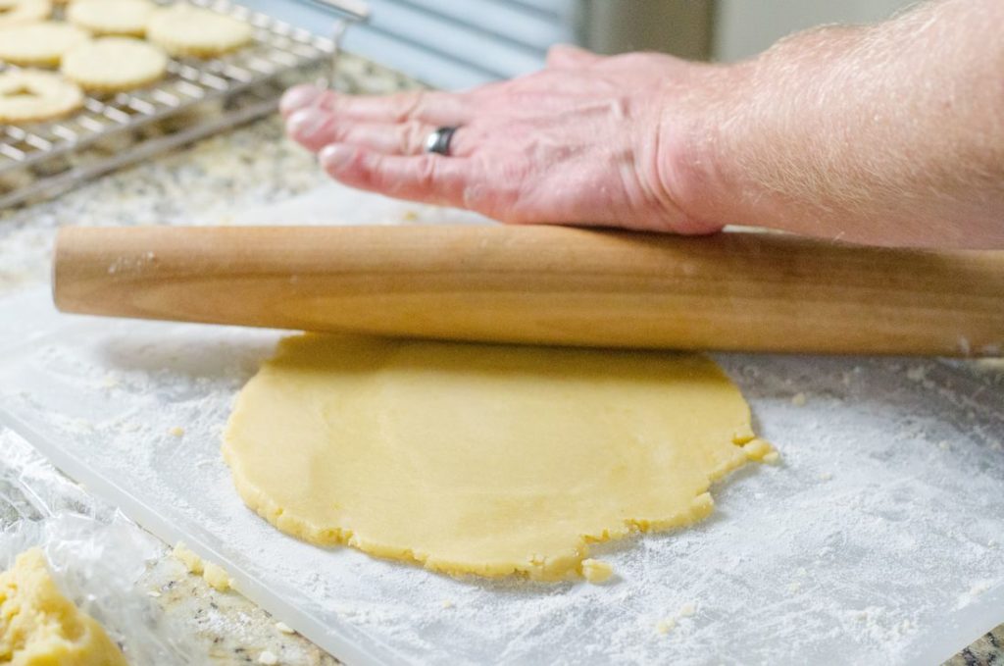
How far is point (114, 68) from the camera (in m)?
1.18
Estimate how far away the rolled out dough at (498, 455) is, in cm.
95.4
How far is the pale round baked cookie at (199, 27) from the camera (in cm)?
121.2
